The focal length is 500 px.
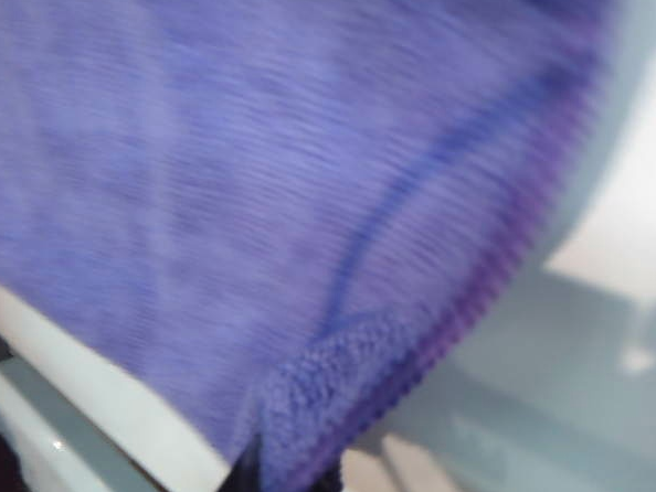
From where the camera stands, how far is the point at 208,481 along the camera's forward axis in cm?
20.0

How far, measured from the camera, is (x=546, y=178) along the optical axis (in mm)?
85

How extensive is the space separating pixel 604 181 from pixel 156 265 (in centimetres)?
13.3

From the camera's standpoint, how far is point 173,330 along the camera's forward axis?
0.169 meters

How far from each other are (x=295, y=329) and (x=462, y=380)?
1.68 inches

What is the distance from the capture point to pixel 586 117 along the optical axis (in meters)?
0.078

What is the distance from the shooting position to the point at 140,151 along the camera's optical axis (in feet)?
0.497

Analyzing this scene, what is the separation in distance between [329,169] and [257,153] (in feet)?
0.069

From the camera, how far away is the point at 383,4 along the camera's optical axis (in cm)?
9.0

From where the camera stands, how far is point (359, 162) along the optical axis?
0.103m

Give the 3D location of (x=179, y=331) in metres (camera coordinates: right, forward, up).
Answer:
(-0.049, 0.167, -0.028)

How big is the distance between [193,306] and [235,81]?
73 mm

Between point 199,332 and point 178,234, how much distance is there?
0.105 feet

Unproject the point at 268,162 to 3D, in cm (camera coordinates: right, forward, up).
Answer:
(-1.4, 11.7, 2.0)

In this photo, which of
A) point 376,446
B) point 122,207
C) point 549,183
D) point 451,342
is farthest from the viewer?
point 122,207

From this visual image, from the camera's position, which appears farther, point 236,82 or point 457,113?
point 236,82

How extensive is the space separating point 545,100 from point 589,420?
0.194 ft

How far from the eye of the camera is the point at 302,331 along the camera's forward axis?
127 millimetres

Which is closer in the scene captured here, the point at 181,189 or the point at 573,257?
the point at 573,257

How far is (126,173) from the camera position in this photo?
0.527ft

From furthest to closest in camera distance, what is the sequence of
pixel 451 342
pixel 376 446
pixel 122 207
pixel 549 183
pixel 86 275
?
pixel 86 275, pixel 122 207, pixel 376 446, pixel 451 342, pixel 549 183

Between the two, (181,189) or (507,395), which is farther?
(181,189)

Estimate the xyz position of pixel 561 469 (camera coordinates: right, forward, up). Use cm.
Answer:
(4.7, 10.1, -4.5)
